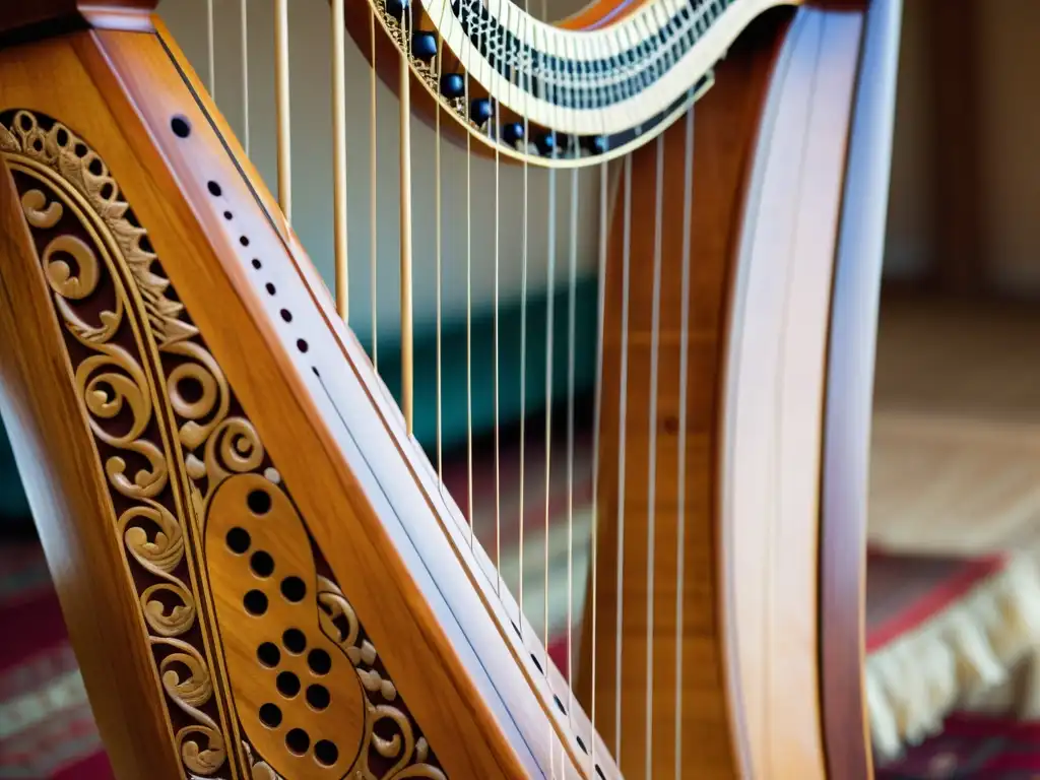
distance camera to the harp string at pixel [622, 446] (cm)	155.8
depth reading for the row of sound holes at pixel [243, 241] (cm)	106.1
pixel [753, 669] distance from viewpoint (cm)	153.6
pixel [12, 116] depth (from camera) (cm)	101.8
